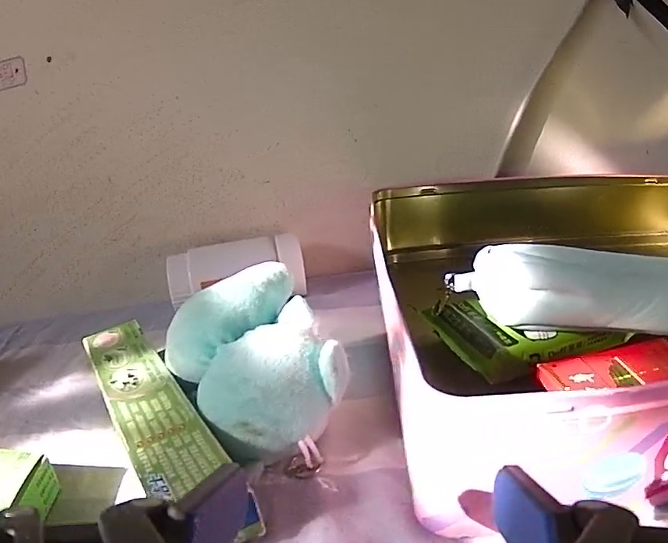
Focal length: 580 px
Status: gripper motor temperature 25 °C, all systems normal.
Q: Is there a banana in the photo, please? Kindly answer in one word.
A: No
Q: How long would a straight line from the red box seen at [616, 372] to the light blue plush toy seen at [257, 376] be, in m? Use a full sentence.
A: As the crow flies, the red box seen at [616, 372] to the light blue plush toy seen at [257, 376] is 0.179 meters.
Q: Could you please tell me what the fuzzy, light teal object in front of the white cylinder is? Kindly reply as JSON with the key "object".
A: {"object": "plush toy"}
Q: is the camera less than 0.1 meters away from the red box seen at [616, 372]
A: No
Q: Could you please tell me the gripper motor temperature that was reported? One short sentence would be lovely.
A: The gripper motor temperature is 25 °C.
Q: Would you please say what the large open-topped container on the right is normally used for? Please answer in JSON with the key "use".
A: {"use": "storing and holding items"}
Q: Who's closer to the camera, the light blue plush toy seen at [257, 376] or the pale blue pouch seen at [640, 294]? Use a full sentence.
A: Looking at the light blue plush toy seen at [257, 376] and the pale blue pouch seen at [640, 294], what sits nearer the lens is the light blue plush toy.
